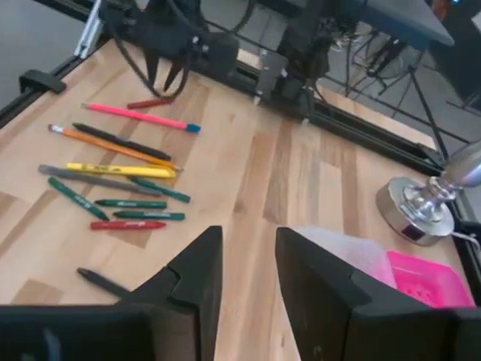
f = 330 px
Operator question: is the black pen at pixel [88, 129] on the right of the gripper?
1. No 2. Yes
1. No

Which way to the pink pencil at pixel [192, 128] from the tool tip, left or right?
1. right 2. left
2. left

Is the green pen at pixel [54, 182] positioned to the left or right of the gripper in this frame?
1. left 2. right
1. left

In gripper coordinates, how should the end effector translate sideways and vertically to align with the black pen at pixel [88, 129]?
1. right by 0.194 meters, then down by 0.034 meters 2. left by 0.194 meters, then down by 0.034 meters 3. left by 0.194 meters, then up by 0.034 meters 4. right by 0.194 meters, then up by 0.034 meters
2. left by 0.194 meters, then down by 0.034 meters

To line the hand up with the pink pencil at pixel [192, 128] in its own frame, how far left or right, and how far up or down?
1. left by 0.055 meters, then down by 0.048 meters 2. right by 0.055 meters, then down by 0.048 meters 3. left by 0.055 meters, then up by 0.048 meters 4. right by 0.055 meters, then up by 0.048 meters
1. left by 0.055 meters, then down by 0.048 meters

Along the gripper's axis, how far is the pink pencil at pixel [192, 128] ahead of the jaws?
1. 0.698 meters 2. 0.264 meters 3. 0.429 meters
3. 0.429 meters

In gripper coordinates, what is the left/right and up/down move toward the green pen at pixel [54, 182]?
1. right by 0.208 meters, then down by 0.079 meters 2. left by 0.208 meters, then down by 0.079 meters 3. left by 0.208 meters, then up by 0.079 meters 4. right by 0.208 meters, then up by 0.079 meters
2. left by 0.208 meters, then down by 0.079 meters

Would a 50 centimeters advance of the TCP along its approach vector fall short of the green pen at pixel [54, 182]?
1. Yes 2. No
2. No

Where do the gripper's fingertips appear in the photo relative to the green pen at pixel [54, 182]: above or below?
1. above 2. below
2. below

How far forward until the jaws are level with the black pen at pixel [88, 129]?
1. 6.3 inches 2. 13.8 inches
2. 13.8 inches

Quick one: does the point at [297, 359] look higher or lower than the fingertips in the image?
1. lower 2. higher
1. lower

